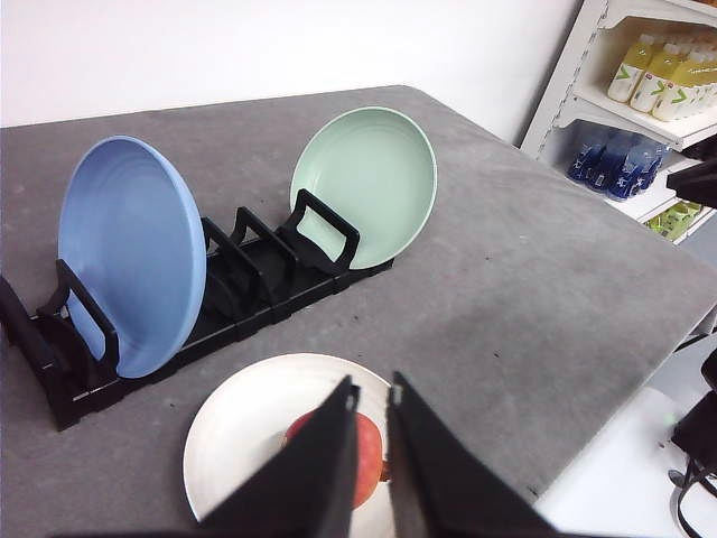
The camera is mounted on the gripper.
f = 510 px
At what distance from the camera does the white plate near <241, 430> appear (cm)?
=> 43.9
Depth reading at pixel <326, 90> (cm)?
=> 107.1
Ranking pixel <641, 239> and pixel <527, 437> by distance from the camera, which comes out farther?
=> pixel <641, 239>
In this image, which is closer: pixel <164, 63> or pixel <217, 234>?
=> pixel <217, 234>
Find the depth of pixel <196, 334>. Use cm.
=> 50.1
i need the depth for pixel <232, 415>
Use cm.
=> 44.3
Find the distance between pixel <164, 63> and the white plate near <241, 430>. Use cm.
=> 63.1
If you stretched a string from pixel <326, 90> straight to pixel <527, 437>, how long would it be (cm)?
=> 82.0
